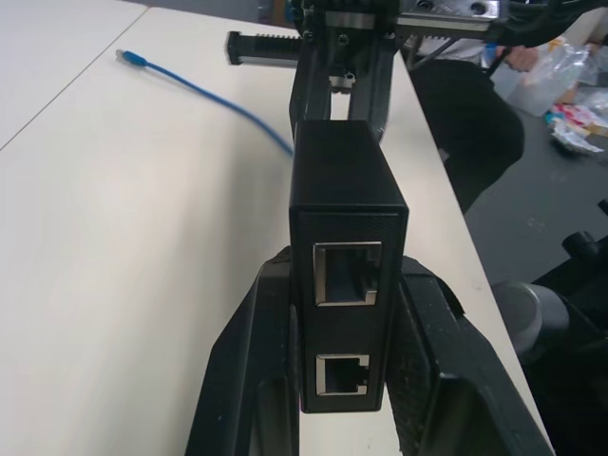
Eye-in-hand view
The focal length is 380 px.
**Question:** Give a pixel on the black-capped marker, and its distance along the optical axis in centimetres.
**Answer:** No black-capped marker in this image

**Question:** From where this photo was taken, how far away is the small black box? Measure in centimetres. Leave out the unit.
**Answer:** 6.7

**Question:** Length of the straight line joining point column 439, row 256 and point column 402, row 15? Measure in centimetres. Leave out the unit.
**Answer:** 19.7

